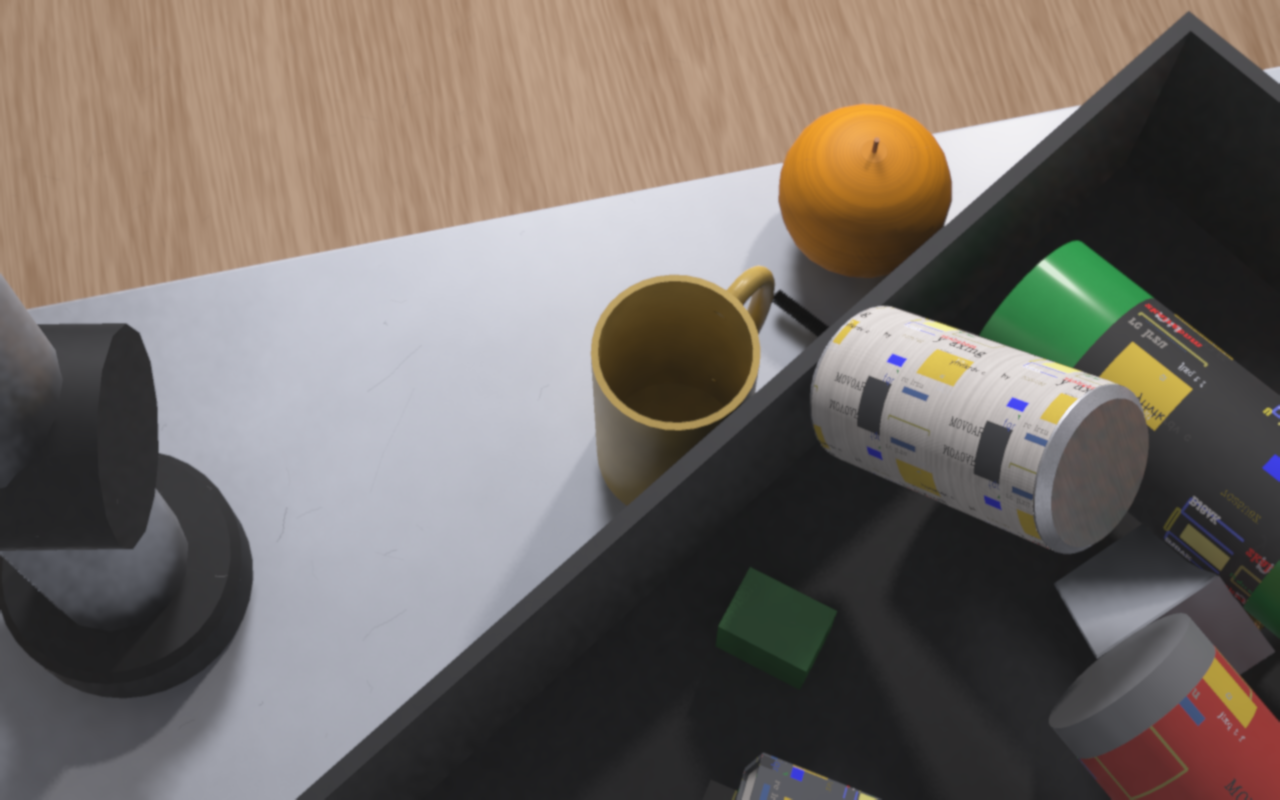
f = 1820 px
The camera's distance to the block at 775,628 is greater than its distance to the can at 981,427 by eleven centimetres.
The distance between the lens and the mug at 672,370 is eighty-five centimetres.
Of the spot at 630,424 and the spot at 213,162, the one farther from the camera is the spot at 213,162.
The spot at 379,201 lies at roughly one hundred sixty-eight centimetres from the camera.
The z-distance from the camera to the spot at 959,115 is one hundred seventy-one centimetres.
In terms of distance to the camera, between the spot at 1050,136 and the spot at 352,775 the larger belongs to the spot at 1050,136.
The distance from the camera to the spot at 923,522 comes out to eighty-four centimetres.
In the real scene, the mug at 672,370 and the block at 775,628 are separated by fourteen centimetres, point to point.
